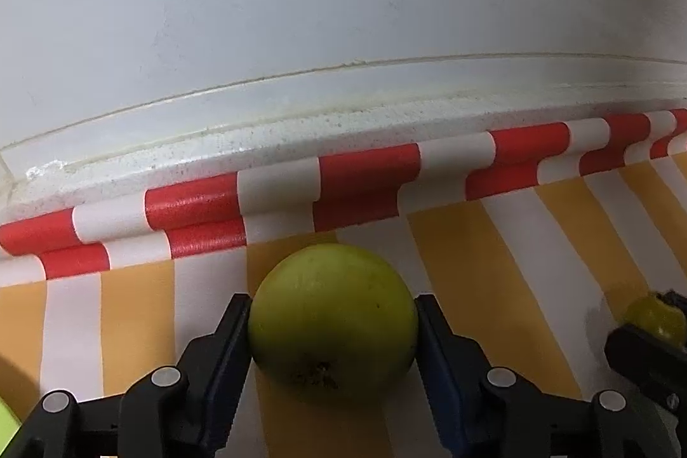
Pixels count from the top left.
Looking at the picture, what's the actual width of the large pale-green fruit at 331,318? Answer: 0.04 m
Work out how far the large pale-green fruit at 331,318 is from the camera's viewpoint. Answer: 0.09 m
